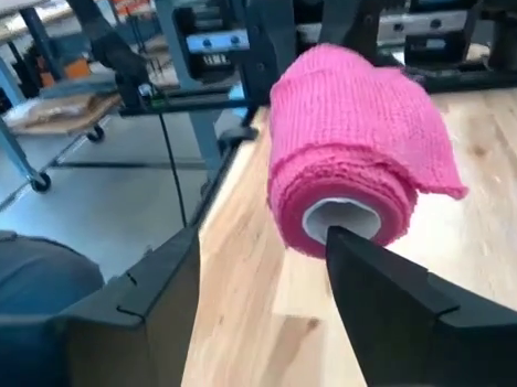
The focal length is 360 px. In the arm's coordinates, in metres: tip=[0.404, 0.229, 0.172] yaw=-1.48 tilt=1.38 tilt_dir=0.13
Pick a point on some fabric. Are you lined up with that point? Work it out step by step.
Fabric: at (362, 150)
Where the gripper would land if lowered vertically: below the image
Gap right in the image ≈ 0.034 m
Gap up in the image ≈ 0.011 m
Image right, in the arm's axes = (cos(yaw), sin(yaw)) = (cos(-1.48), sin(-1.48)) = (0.091, -0.996)
Image up, in the arm's axes = (-sin(yaw), cos(yaw)) = (0.996, 0.091)
Move = gap right × image right + gap up × image up = 0.034 × (0.091, -0.996) + 0.011 × (0.996, 0.091) = (0.014, -0.033) m
New position = tip + move = (0.404, 0.229) + (0.014, -0.033) = (0.418, 0.196) m
Length of the move = √(0.014² + (-0.033)²) = 0.036 m
Lined up (within 0.02 m)? 0.036 ≥ 0.02, so no
